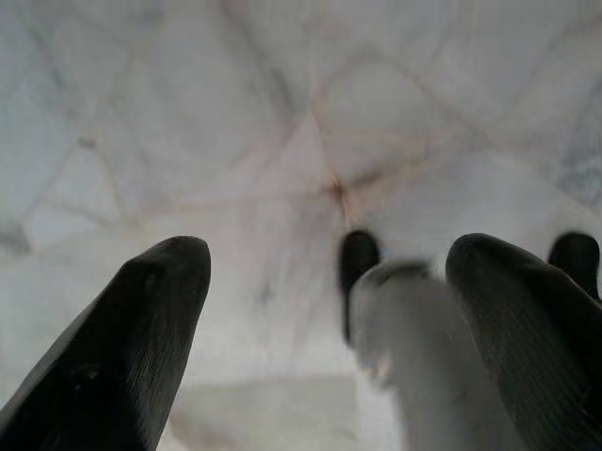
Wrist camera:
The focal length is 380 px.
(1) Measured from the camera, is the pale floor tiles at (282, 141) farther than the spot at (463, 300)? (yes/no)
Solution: yes
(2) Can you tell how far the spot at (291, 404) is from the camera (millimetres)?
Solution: about 675 mm
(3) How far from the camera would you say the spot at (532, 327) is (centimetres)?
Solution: about 6.8 cm
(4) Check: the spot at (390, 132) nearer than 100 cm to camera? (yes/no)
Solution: yes
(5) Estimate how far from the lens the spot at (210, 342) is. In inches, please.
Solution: about 26.9 in
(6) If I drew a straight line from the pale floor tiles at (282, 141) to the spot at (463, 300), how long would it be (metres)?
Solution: about 0.588 m
